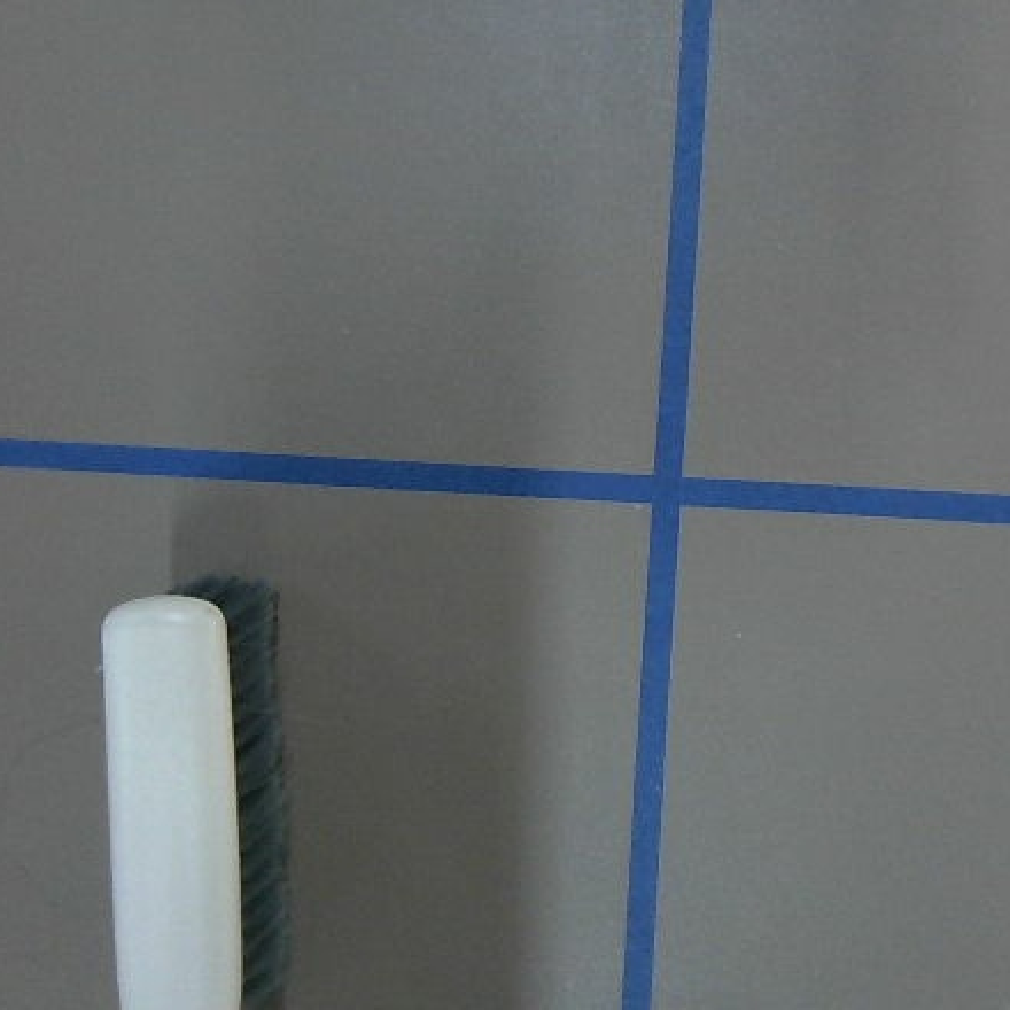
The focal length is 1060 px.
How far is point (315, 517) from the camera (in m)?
0.37
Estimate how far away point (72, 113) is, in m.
0.38
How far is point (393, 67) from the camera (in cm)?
37.1
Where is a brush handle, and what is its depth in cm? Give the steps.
Location: (166, 659)
Edges: (108, 807), (234, 801)
Size in the image = sqrt((234 - 108)**2 + (807 - 801)**2) = 126 px
Physical size ~ 3.7 cm
Depth = focal length * physical size / size in the image = 1060 * 3.7 / 126 = 31.1 cm
